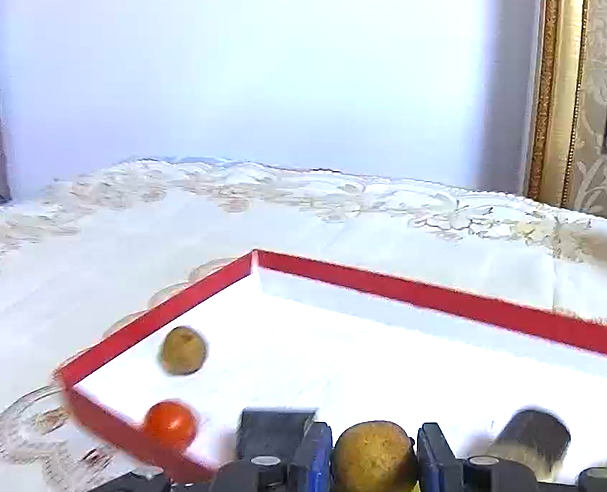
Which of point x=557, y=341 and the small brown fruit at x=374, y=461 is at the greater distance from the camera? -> point x=557, y=341
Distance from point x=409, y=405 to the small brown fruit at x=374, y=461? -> 6.3 in
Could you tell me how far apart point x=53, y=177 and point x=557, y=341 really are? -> 47.0 in
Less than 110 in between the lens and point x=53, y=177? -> yes
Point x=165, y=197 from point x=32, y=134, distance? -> 30.0 in
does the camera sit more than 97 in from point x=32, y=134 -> no
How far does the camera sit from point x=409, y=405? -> 10.7 in
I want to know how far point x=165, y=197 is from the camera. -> 25.1 in
